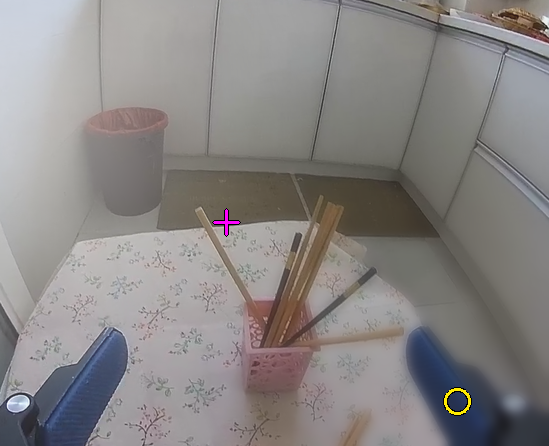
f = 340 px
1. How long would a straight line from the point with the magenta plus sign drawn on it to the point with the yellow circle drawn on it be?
103.7 centimetres
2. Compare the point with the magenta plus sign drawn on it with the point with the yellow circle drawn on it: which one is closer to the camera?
the point with the yellow circle drawn on it
